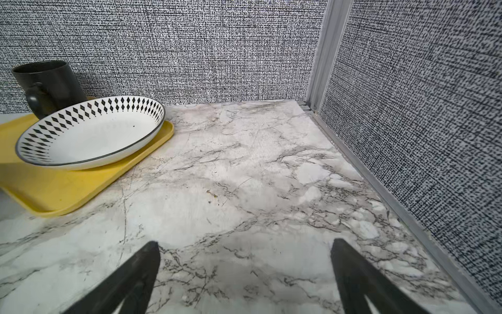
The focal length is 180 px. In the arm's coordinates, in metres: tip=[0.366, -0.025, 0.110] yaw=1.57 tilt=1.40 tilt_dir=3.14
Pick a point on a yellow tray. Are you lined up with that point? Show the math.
Yellow tray: at (51, 192)
Going straight down, the gripper lands at: (244, 312)
Error right in the image ≈ -0.264 m
Error up in the image ≈ 0.114 m
Image right, in the arm's axes = (cos(yaw), sin(yaw)) = (cos(1.57), sin(1.57)) = (0.001, 1.000)
Image up, in the arm's axes = (-sin(yaw), cos(yaw)) = (-1.000, 0.001)
Move = error right × image right + error up × image up = -0.264 × (0.001, 1.000) + 0.114 × (-1.000, 0.001) = (-0.114, -0.264) m
Target = tip + move = (0.366, -0.025) + (-0.114, -0.264) = (0.252, -0.289) m
Distance to move = √((-0.114)² + (-0.264)²) = 0.288 m
Lined up (within 0.02 m)? 0.288 ≥ 0.02, so no
